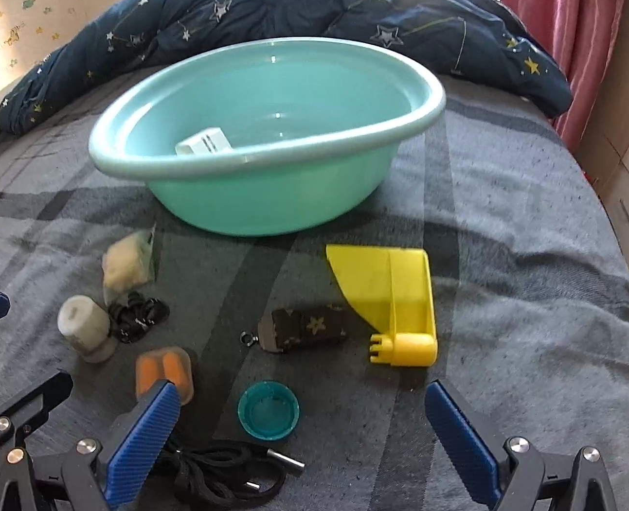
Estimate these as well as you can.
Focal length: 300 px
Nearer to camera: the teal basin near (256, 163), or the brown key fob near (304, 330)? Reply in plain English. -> Should be the teal basin.
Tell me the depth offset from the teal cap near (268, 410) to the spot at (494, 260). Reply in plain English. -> By about 5.9cm.
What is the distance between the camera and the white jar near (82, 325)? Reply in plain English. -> 13.5cm.
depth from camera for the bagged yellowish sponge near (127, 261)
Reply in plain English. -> Its depth is about 17.6cm.
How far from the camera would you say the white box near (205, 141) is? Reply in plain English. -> About 24.6cm.
